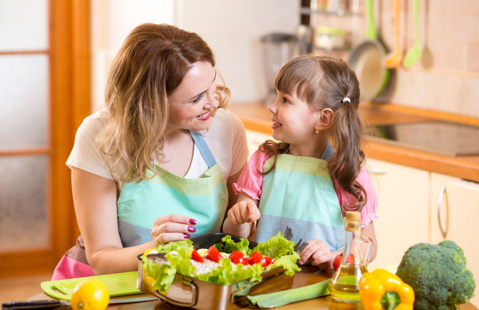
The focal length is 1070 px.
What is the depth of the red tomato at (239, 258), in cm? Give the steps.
Opposite edges: (229, 258), (248, 258)
Physical size ~ 3.3 cm
Apparent size = 248 - 229 = 19 px
Depth = focal length * physical size / apparent size = 1070 * 3.3 / 19 = 185.8 cm
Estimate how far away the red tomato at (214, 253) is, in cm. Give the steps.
Opposite edges: (209, 248), (222, 258)
Physical size ~ 2.9 cm
Apparent size = sqrt((222 - 209)**2 + (258 - 248)**2) = 16 px
Depth = focal length * physical size / apparent size = 1070 * 2.9 / 16 = 193.9 cm
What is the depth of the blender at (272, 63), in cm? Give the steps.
Opposite edges: (269, 33), (272, 103)
Physical size ~ 28.3 cm
Apparent size = sqrt((272 - 269)**2 + (103 - 33)**2) = 70 px
Depth = focal length * physical size / apparent size = 1070 * 28.3 / 70 = 432.6 cm
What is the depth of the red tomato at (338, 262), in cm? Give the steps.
Opposite edges: (332, 265), (353, 255)
Physical size ~ 4.3 cm
Apparent size = sqrt((353 - 332)**2 + (265 - 255)**2) = 23 px
Depth = focal length * physical size / apparent size = 1070 * 4.3 / 23 = 200.0 cm
